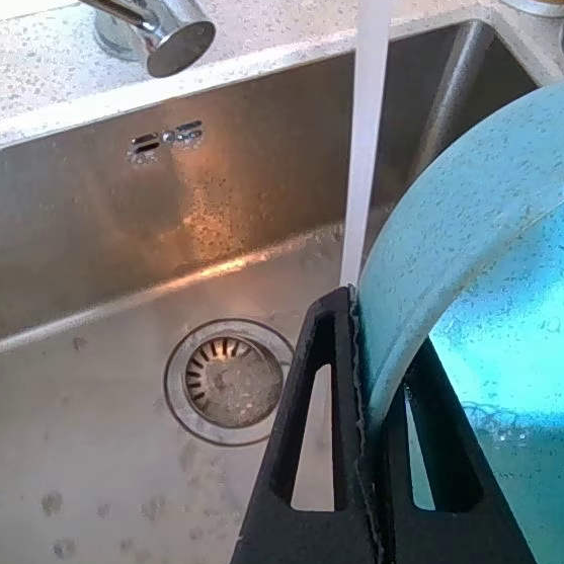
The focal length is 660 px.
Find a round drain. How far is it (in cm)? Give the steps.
Pixel: (230, 360)
Edges: (206, 440), (241, 320)
Apparent size = √((241 − 206)² + (440 − 320)²) = 125 px
True size ≈ 11.2 cm
Depth = focal length × true size / apparent size = 660 × 11.2 / 125 = 59.1 cm
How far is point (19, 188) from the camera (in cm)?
43.5
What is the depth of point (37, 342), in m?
0.567
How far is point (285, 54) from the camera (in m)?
0.440
